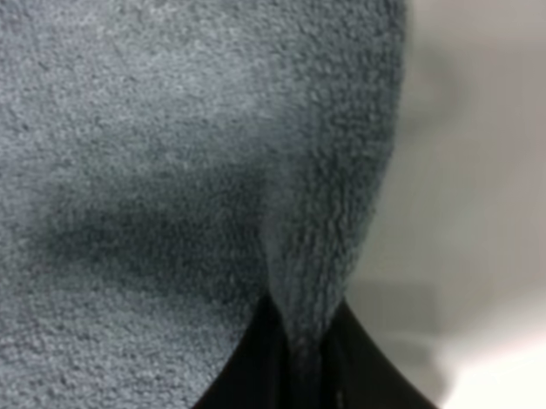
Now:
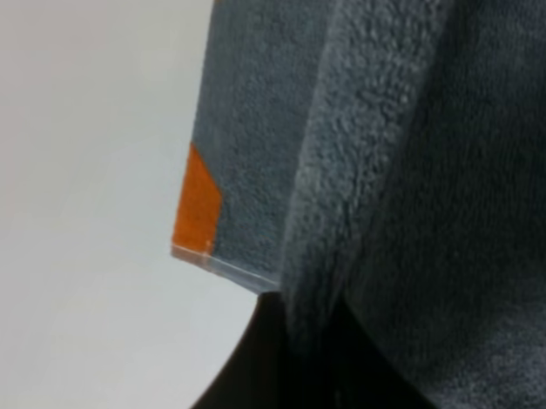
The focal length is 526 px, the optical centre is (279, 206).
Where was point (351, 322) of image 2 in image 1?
on the gripper
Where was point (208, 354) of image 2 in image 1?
out of view
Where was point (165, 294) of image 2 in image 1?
out of view
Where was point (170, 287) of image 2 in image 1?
out of view
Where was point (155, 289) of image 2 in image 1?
out of view
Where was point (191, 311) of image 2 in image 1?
out of view
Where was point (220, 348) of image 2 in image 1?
out of view
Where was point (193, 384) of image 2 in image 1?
out of view
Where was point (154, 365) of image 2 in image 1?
out of view
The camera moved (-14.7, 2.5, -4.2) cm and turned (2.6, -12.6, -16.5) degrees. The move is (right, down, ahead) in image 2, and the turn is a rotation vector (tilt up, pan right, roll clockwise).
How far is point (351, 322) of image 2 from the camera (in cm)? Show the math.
Same point in image 1: it moves with the camera, so can't triangulate
Estimated depth ≈ 10.6 cm
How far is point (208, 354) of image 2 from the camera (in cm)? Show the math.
Same point in image 1: out of view, so can't triangulate
Estimated depth ≈ 22.2 cm
